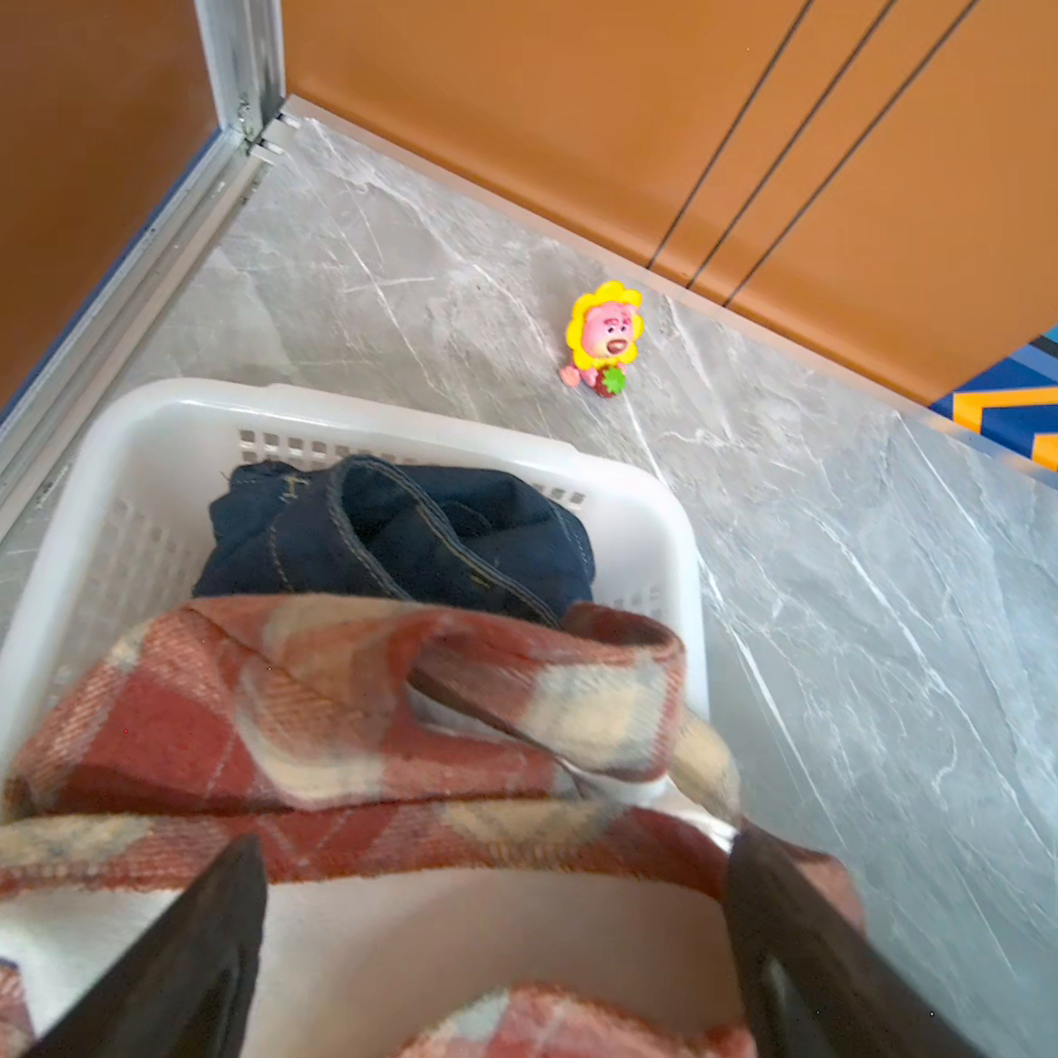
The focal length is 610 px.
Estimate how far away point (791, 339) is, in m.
0.530
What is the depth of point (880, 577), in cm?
44.0
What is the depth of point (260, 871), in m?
0.088
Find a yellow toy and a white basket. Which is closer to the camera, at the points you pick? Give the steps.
Yellow toy: at (605, 329), depth ~ 39.2 cm
White basket: at (125, 549), depth ~ 25.3 cm
Compare the depths: 25.3 < 39.2
Answer: white basket
